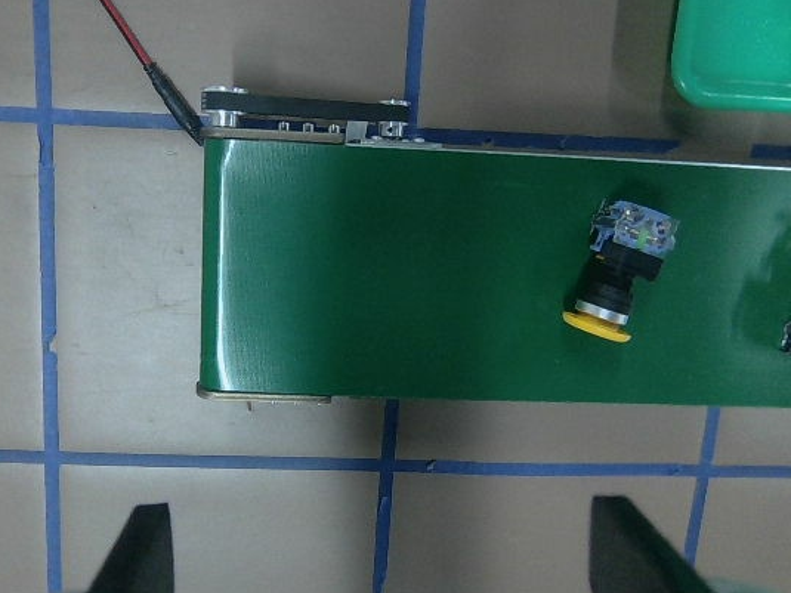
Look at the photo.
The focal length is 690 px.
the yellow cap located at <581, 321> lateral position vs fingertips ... right by 136 millimetres
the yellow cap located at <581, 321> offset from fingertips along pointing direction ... 240 millimetres
